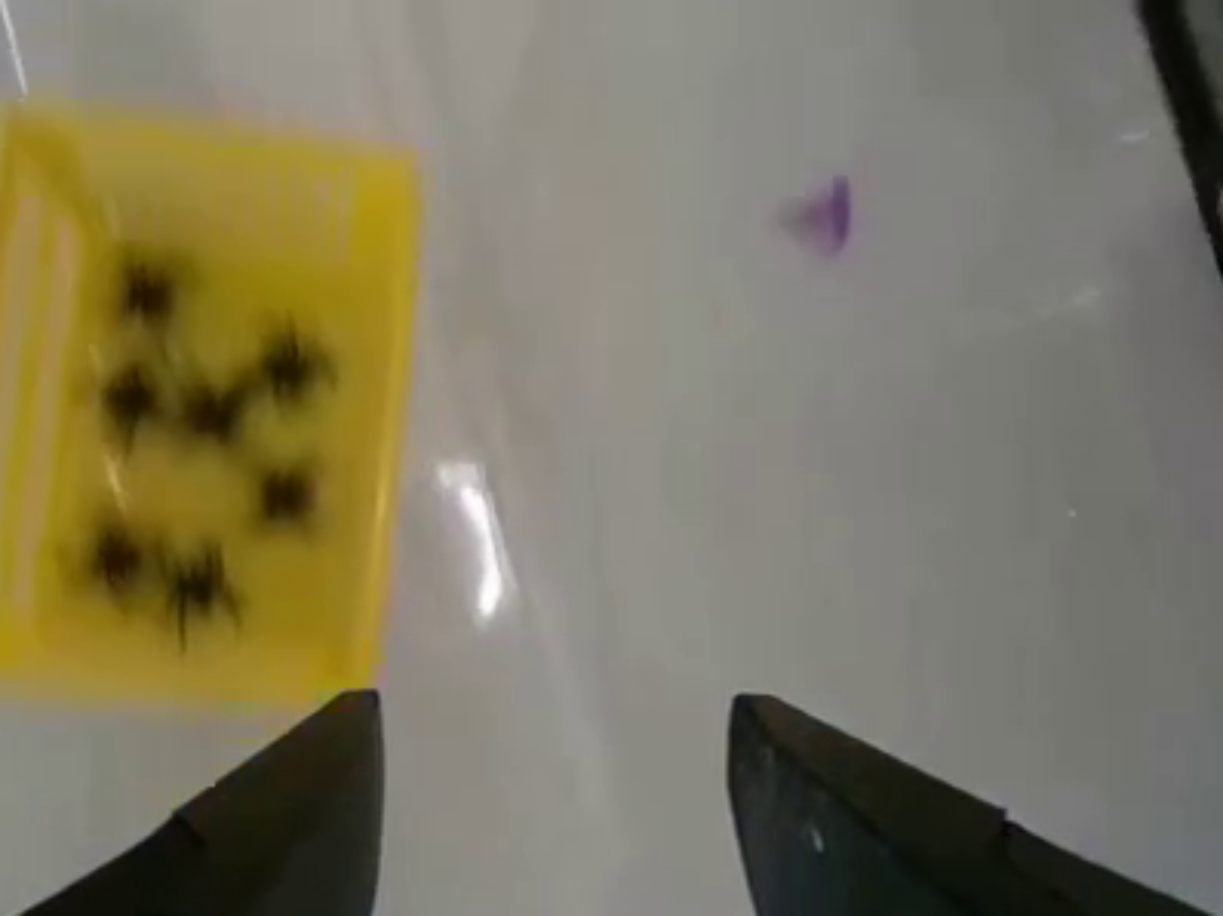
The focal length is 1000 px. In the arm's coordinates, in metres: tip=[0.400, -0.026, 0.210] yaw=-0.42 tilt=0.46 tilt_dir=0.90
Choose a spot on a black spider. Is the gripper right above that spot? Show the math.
Black spider: pixel (198, 579)
Going straight down, the gripper lands at: (426, 689)
Offset right in the picture ~ -0.071 m
Offset up in the picture ~ 0.035 m
Picture right, in the arm's axes = (cos(yaw), sin(yaw)) = (cos(-0.42), sin(-0.42)) = (0.913, -0.408)
Picture up, in the arm's axes = (-sin(yaw), cos(yaw)) = (0.408, 0.913)
Move = offset right * picture right + offset up * picture up = -0.071 * (0.913, -0.408) + 0.035 * (0.408, 0.913) = (-0.051, 0.061) m
New position = tip + move = (0.400, -0.026) + (-0.051, 0.061) = (0.349, 0.035) m
Distance to move = sqrt((-0.051)**2 + 0.061**2) = 0.080 m
Lined up (within 0.02 m)? 0.080 >= 0.02, so no
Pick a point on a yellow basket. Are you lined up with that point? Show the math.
Yellow basket: pixel (192, 247)
Going straight down, the gripper lands at: (426, 689)
Offset right in the picture ~ -0.074 m
Offset up in the picture ~ 0.139 m
Picture right, in the arm's axes = (cos(yaw), sin(yaw)) = (cos(-0.42), sin(-0.42)) = (0.913, -0.408)
Picture up, in the arm's axes = (-sin(yaw), cos(yaw)) = (0.408, 0.913)
Move = offset right * picture right + offset up * picture up = -0.074 * (0.913, -0.408) + 0.139 * (0.408, 0.913) = (-0.011, 0.157) m
New position = tip + move = (0.400, -0.026) + (-0.011, 0.157) = (0.389, 0.131) m
Distance to move = sqrt((-0.011)**2 + 0.157**2) = 0.157 m
Lined up (within 0.02 m)? 0.157 >= 0.02, so no
